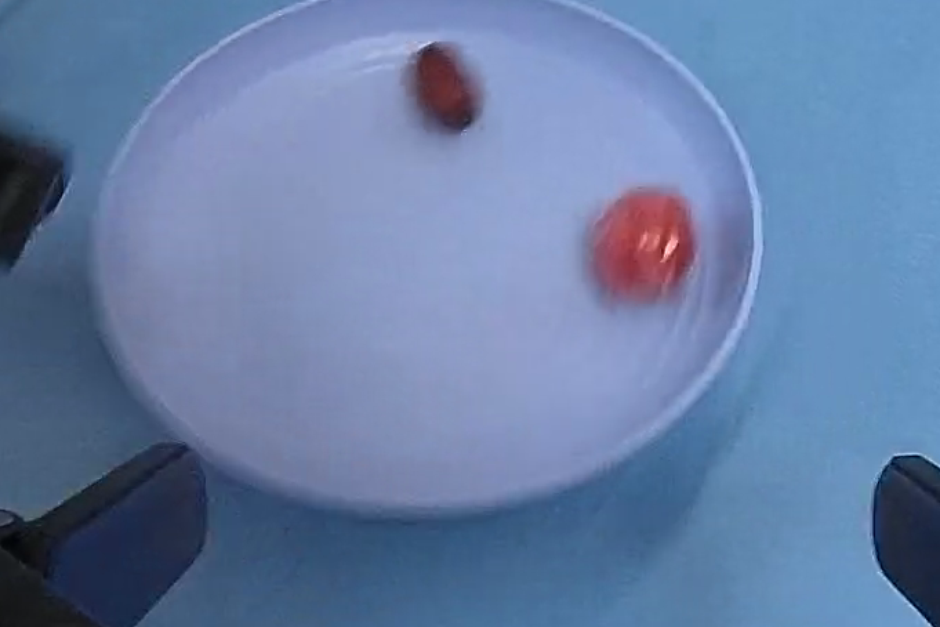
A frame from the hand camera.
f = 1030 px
(1) If the robot picked up the red fruit located at (x=645, y=234), would it need to carry it left or right to reach the pale blue plate located at (x=354, y=296)?
Solution: left
(2) Is the measured width of the red fruit located at (x=645, y=234) above 2 centimetres? Answer yes or no.
Solution: yes
(3) Along the camera's axes, how far is it from the pale blue plate located at (x=354, y=296) to the dark red date located at (x=446, y=91) in each of left/right, up/down and forward/back? (in cm)
Solution: right 2.4 centimetres, up 6.4 centimetres, forward 3.2 centimetres
(4) On the screen, to get to the dark red date, which vertical direction does the red fruit located at (x=645, y=234) need to take?
Solution: up
